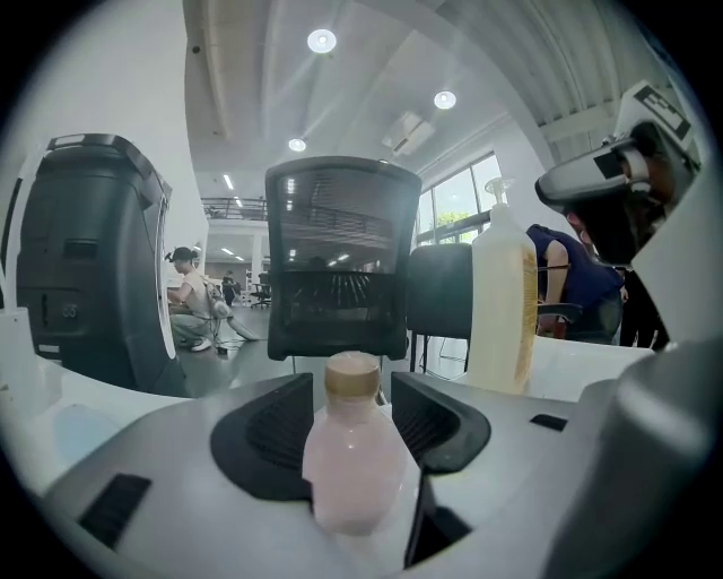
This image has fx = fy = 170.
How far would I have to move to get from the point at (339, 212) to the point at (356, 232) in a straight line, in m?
My estimate is 0.079 metres.
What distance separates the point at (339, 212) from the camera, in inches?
About 18.7 inches from the camera.
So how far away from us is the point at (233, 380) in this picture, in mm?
876 millimetres.
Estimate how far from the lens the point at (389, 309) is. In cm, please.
It's roughly 57.8 centimetres from the lens.
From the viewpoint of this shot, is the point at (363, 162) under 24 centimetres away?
no
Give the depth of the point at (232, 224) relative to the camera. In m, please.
The depth is 4.519 metres.
